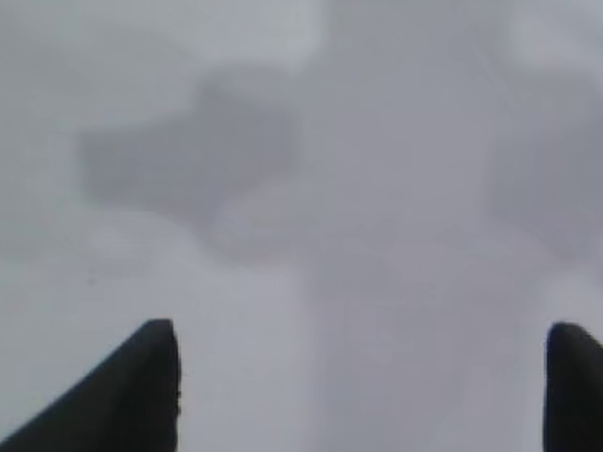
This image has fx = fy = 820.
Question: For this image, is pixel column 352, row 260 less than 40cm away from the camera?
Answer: Yes

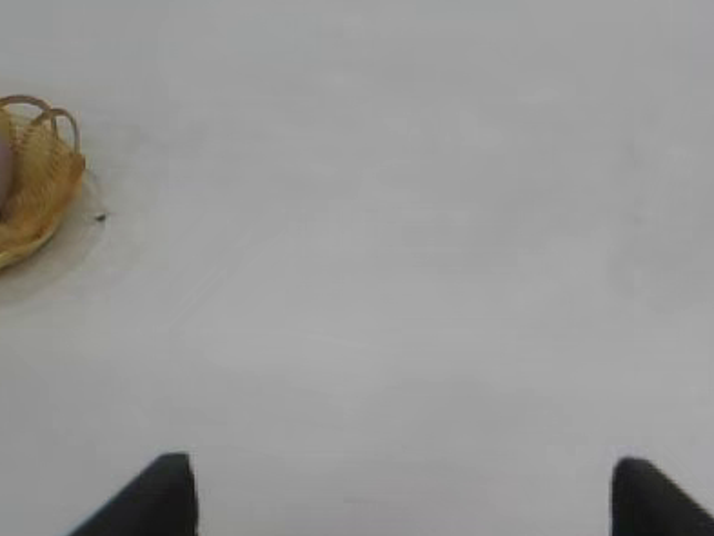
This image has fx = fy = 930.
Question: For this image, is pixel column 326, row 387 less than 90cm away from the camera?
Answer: Yes

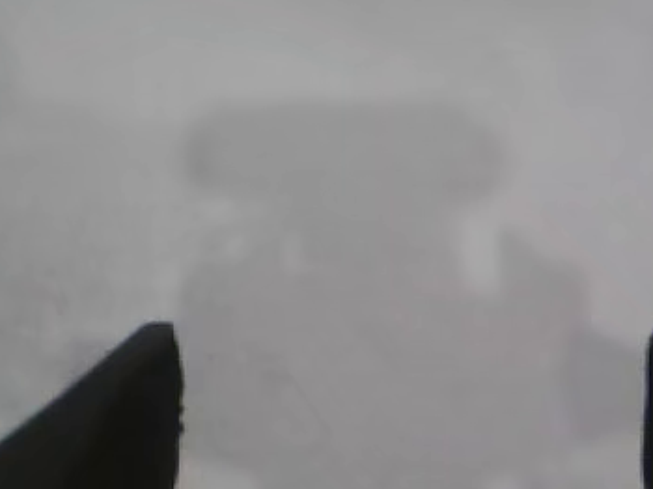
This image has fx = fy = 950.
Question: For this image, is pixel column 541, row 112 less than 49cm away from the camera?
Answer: Yes

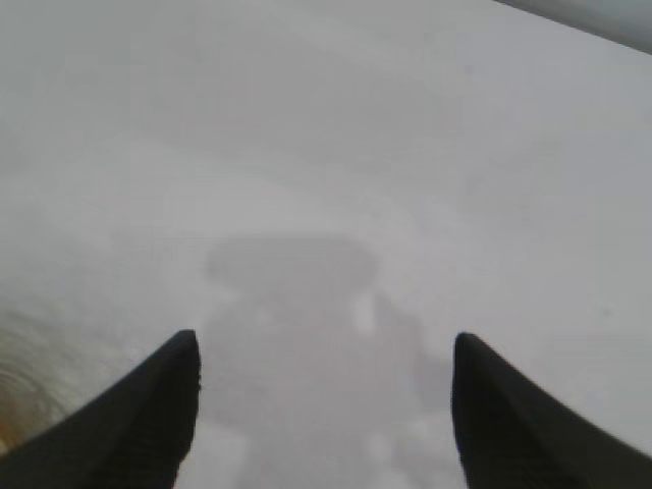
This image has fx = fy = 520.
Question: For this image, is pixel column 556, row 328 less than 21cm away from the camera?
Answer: No

